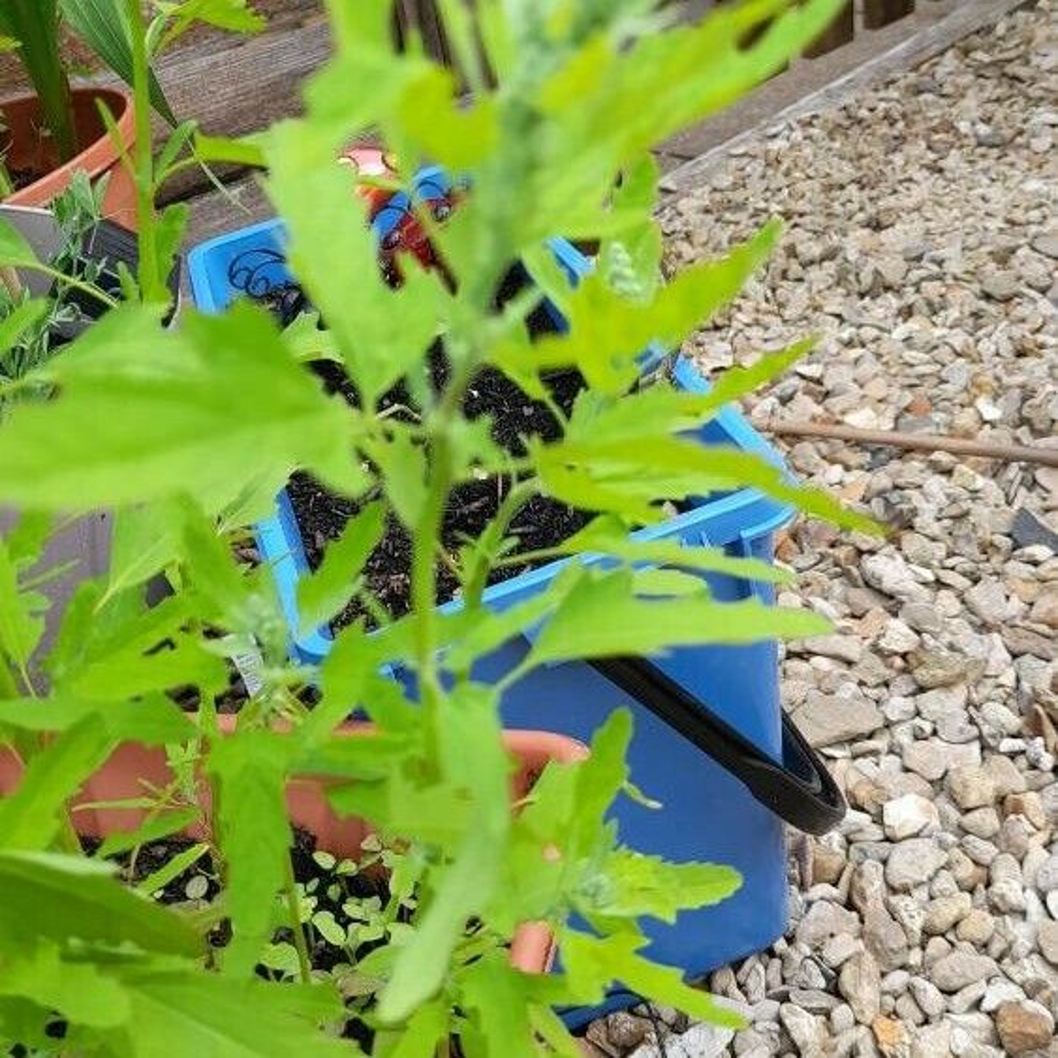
- Going by actual dimensions, which is the bigger object here, the pebble at [837, 718] or the small figurine?
- the small figurine
- Find the depth of the small figurine.
- approximately 1.3 meters
- width check, the small figurine vs 0.03 meters: is it wider
- yes
- Can you measure the blue plastic pot at [591, 696] to the pebble at [837, 718]?
- approximately 0.3 meters
- What's the overall length of the blue plastic pot at [591, 696]?
- approximately 0.4 meters
- Of the pebble at [837, 718] and the blue plastic pot at [591, 696], which has the smaller depth?
- the blue plastic pot
